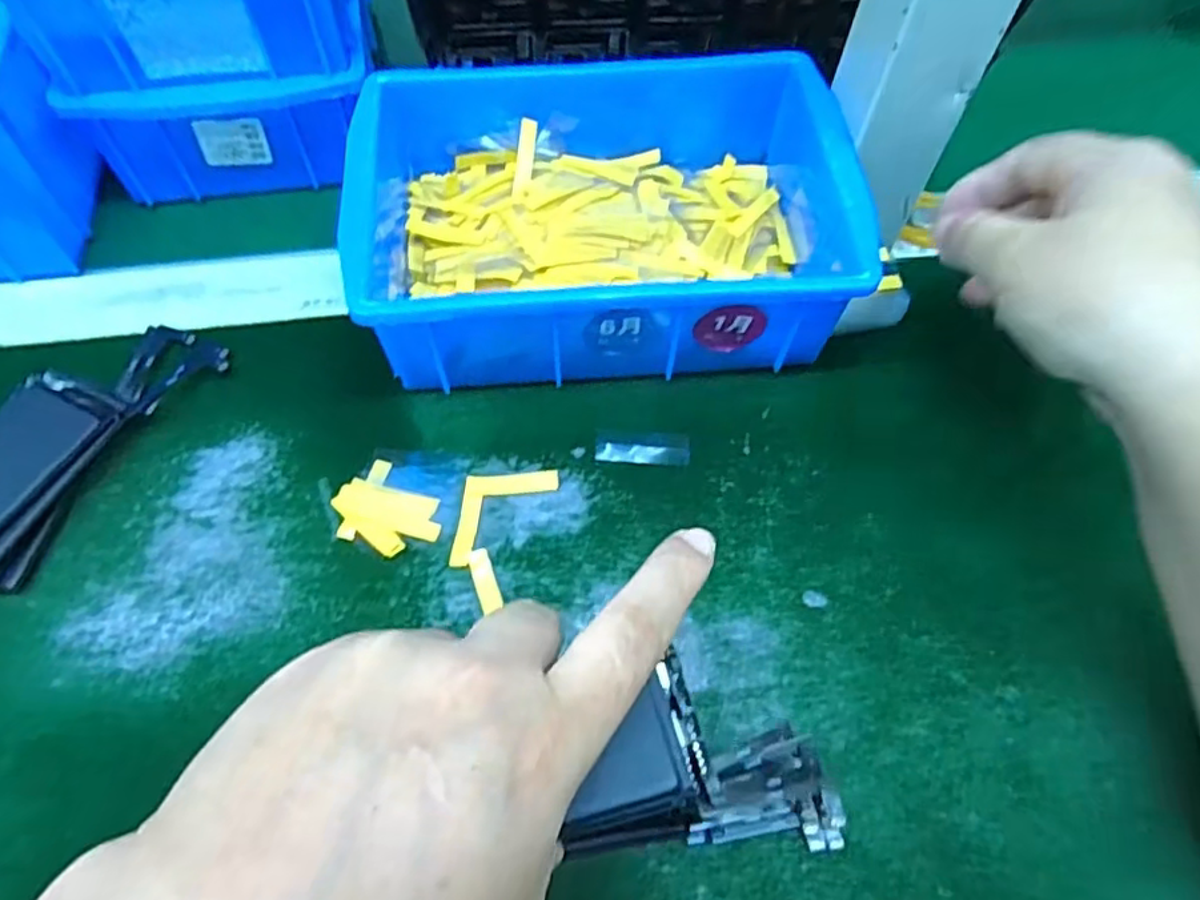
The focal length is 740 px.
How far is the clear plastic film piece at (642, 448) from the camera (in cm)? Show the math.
Edges: (595, 446), (690, 450)
Actual size ~ 3.9 cm
Apparent size = sqrt((690 - 595)**2 + (450 - 446)**2) = 95 px
Depth = focal length * actual size / apparent size = 740 * 3.9 / 95 = 30.4 cm
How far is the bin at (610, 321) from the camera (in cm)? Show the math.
Edges: (337, 234), (877, 208)
Actual size ~ 23.6 cm
Apparent size = sqrt((877 - 337)**2 + (234 - 208)**2) = 541 px
Depth = focal length * actual size / apparent size = 740 * 23.6 / 541 = 32.3 cm
